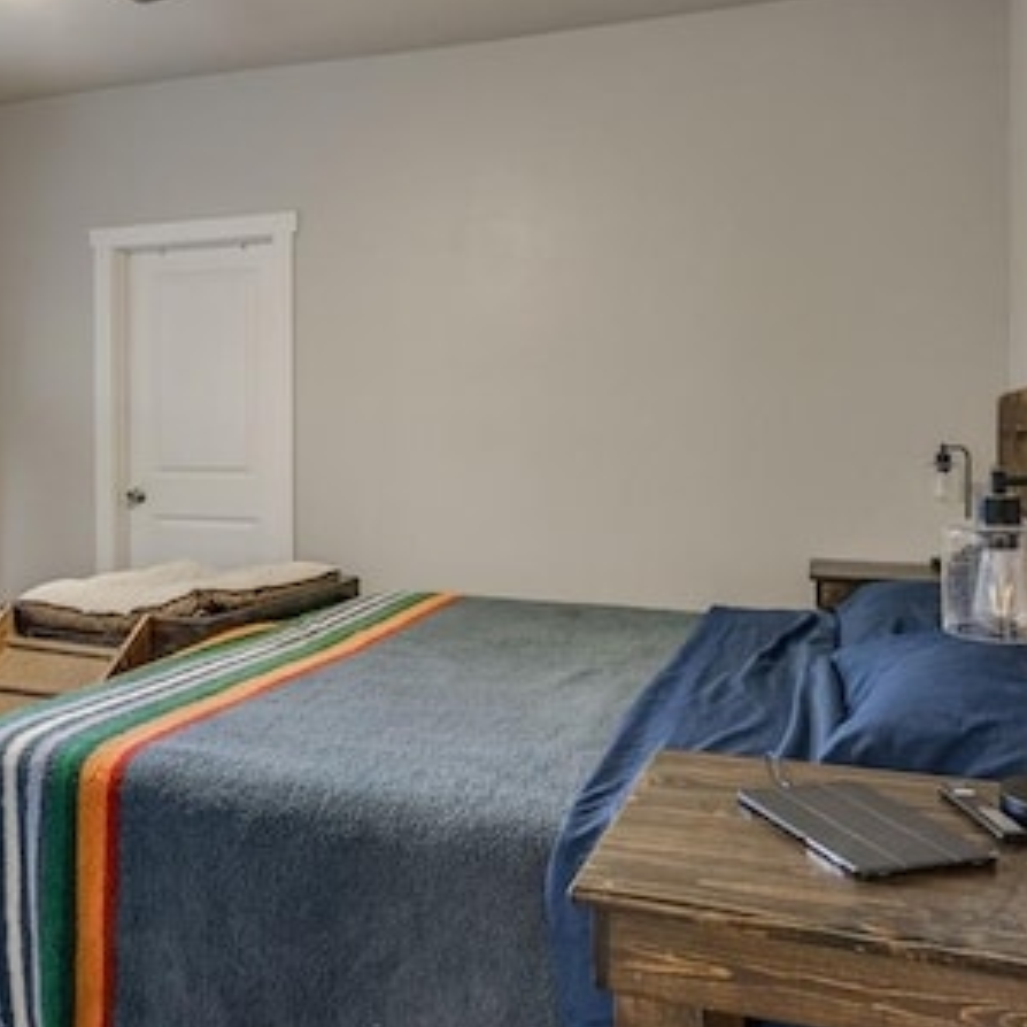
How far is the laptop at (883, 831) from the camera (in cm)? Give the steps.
Opposite edges: (737, 795), (996, 859)
Physical size ≈ 31.5 cm
Size in pixels = √((996 - 737)² + (859 - 795)²) = 267 px
Focal length ≈ 1050 px
Depth = focal length × physical size / size in pixels = 1050 × 31.5 / 267 = 123.9 cm
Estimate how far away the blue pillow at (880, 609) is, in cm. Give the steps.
Opposite edges: (833, 619), (939, 603)
Physical size ≈ 24.7 cm
Size in pixels = √((939 - 833)² + (619 - 603)²) = 107 px
Depth = focal length × physical size / size in pixels = 1050 × 24.7 / 107 = 242.4 cm
